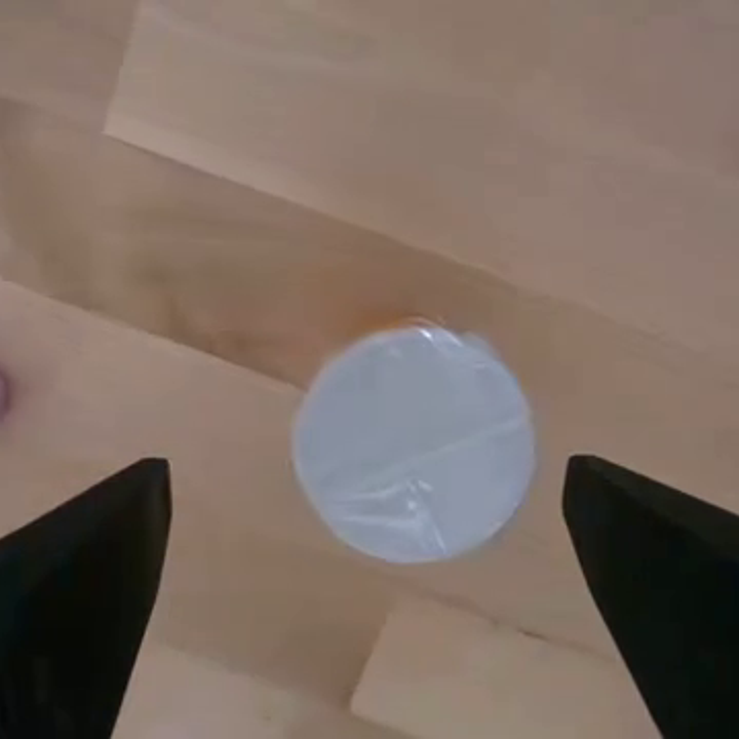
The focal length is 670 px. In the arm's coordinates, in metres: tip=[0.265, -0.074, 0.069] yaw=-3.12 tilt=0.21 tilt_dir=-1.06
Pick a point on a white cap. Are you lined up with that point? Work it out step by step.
White cap: pixel (413, 430)
Where the gripper would land: (378, 452)
Gap right in the image: about 0.007 m
Gap up in the image: about 0.004 m
Image right, in the arm's axes = (cos(yaw), sin(yaw)) = (cos(-3.12), sin(-3.12)) = (-1.000, -0.022)
Image up, in the arm's axes = (-sin(yaw), cos(yaw)) = (0.022, -1.000)
Move = gap right * image right + gap up * image up = 0.007 * (-1.000, -0.022) + 0.004 * (0.022, -1.000) = (-0.007, -0.004) m
New position = tip + move = (0.265, -0.074) + (-0.007, -0.004) = (0.258, -0.078) m
Length of the move = sqrt((-0.007)^2 + (-0.004)^2) = 0.008 m
Lined up (within 0.02 m)? 0.008 < 0.02, so yes
